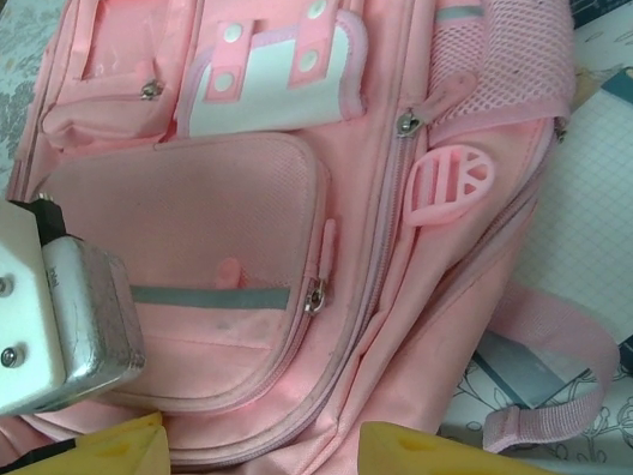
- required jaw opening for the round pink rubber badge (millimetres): 33
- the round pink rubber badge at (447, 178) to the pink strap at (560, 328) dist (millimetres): 91
